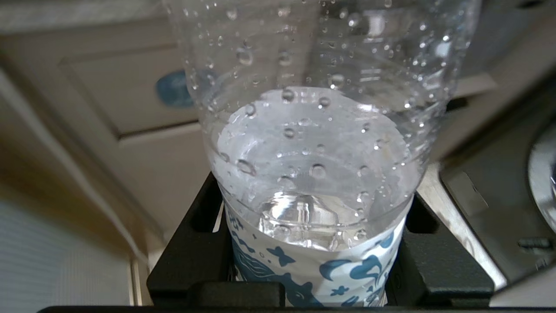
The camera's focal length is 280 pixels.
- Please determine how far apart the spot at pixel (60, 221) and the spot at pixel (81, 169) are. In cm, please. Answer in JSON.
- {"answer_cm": 12.1}
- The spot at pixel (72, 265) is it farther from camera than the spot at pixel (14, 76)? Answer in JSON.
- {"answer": true}
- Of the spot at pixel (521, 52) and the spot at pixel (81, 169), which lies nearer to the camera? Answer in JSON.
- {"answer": "spot at pixel (81, 169)"}
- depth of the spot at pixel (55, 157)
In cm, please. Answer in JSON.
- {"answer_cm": 43.9}
